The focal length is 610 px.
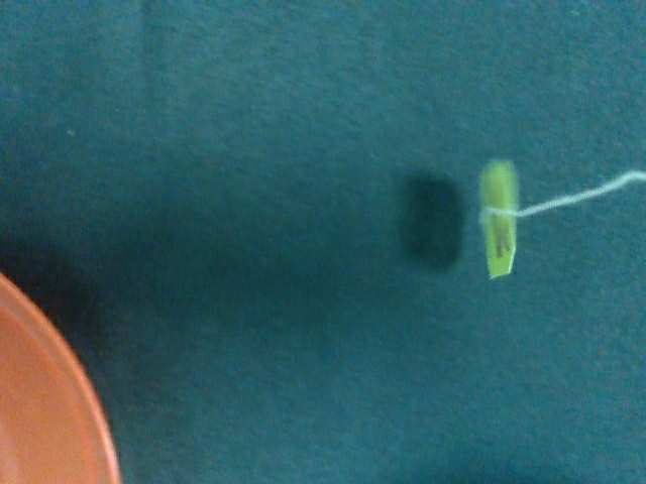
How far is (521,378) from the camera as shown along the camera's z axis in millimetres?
181

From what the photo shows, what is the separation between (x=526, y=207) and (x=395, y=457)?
83 millimetres

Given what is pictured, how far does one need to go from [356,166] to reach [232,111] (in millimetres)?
40

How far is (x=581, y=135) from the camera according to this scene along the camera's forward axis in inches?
7.13

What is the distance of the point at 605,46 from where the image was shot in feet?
0.594

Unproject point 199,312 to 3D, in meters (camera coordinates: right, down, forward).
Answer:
(-0.037, 0.021, 0.183)

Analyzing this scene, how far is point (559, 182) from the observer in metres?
0.181

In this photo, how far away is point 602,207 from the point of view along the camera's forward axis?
0.593 ft

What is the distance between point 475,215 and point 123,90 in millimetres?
110

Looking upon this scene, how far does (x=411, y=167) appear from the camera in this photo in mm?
182

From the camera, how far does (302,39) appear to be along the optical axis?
18.2 cm

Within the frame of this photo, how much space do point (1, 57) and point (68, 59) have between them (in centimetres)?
2.0

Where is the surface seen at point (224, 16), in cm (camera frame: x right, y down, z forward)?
(-2.9, -6.7, 18.2)

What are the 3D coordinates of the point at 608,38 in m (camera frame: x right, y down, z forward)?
(0.083, -0.060, 0.181)

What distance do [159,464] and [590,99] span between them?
166 millimetres

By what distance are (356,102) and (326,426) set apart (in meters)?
0.097

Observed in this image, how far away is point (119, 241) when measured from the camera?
183 millimetres

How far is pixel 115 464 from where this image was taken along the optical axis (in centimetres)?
16.6
